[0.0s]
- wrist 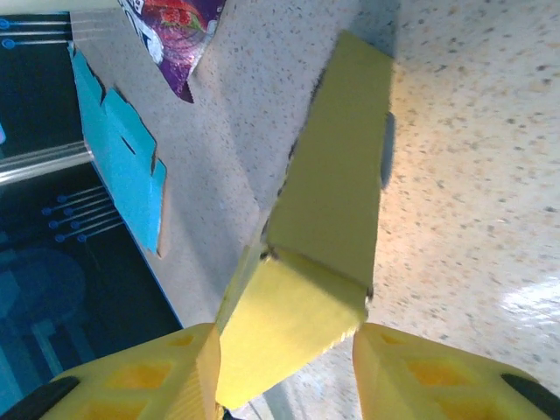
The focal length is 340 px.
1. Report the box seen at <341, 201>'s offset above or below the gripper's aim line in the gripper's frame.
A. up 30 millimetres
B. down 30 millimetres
A
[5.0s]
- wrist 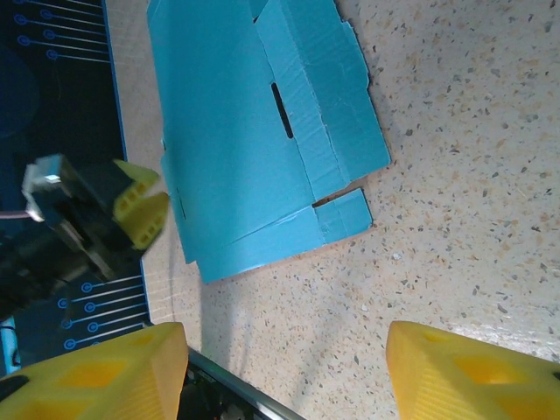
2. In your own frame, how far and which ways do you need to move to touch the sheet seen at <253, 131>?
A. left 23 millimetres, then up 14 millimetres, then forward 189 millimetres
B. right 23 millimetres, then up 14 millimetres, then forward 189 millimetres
A
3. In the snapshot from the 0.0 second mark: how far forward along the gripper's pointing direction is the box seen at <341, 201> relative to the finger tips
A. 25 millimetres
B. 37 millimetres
A
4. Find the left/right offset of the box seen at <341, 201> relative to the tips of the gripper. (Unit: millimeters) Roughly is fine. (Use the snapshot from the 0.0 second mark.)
right 16 millimetres
